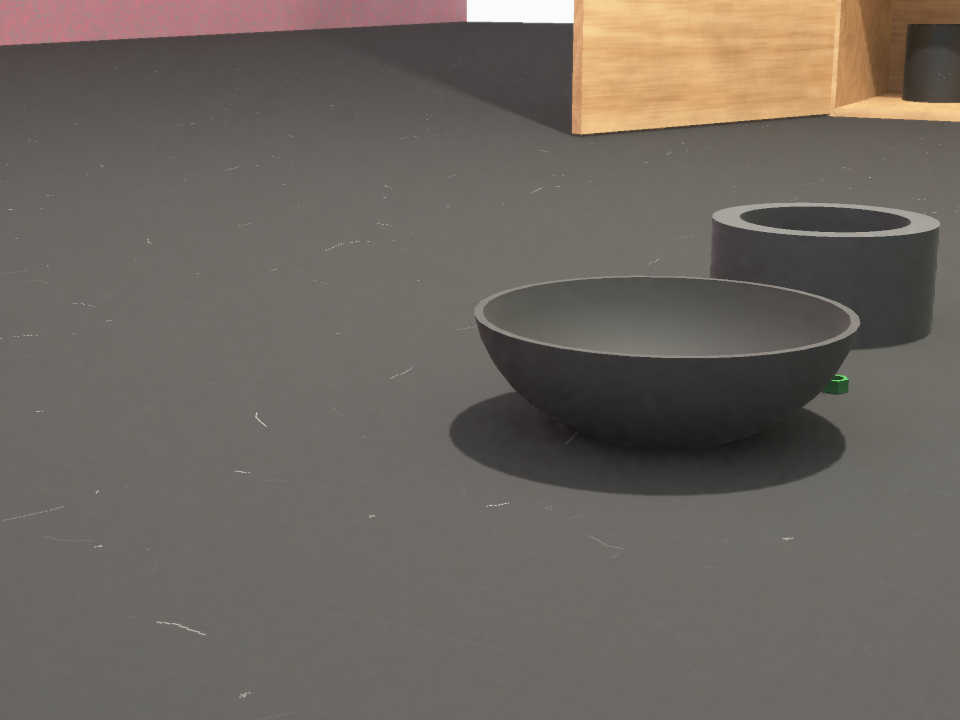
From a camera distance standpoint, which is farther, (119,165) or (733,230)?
(119,165)

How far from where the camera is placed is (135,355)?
0.635 meters

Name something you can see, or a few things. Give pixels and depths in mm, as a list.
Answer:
- nut [837,385]: 577 mm
- bowl [665,326]: 586 mm

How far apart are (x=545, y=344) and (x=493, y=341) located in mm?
28

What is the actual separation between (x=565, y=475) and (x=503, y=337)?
5.0cm

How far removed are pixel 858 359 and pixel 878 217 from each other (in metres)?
0.107

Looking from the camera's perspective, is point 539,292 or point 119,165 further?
point 119,165

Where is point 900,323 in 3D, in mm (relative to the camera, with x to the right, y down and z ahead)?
(181, -16, 655)

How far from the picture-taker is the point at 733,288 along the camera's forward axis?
0.580m

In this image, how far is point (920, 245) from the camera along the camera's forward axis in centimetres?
65.2

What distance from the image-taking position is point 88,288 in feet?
2.532

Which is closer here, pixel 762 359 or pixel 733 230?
pixel 762 359

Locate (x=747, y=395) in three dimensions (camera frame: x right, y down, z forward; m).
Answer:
(0.084, 0.011, 0.476)

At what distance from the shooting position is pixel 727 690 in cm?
33.8

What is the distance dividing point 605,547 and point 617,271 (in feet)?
1.348

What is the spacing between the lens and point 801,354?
475 mm

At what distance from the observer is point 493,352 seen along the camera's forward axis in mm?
509

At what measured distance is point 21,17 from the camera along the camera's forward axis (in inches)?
139.69
